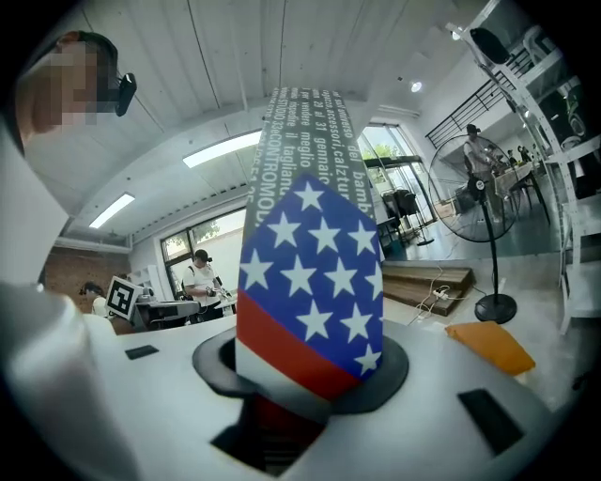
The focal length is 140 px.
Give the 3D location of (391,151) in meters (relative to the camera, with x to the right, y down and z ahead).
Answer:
(3.451, -3.370, 4.311)

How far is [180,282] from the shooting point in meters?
3.075

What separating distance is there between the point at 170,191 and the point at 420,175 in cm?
777.3

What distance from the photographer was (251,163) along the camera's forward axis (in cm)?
249.2

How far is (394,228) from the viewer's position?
3.386 metres

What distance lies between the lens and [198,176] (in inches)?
85.29

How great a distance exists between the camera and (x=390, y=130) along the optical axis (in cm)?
447.7

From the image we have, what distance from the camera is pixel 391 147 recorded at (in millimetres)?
4350

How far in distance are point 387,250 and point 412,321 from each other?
227.7 centimetres

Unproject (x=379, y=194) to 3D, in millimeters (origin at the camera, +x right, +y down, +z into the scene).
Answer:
(2273, -1305, 3624)

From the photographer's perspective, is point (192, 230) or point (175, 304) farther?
point (192, 230)

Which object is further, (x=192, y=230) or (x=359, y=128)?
(x=192, y=230)

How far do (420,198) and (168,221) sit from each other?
25.476 feet

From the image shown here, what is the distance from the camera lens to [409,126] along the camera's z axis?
430.3cm

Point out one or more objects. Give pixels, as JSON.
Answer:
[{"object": "book", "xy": [310, 271]}]

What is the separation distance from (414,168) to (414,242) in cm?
373.3

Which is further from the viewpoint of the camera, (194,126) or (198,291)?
(198,291)

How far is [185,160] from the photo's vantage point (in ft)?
4.285
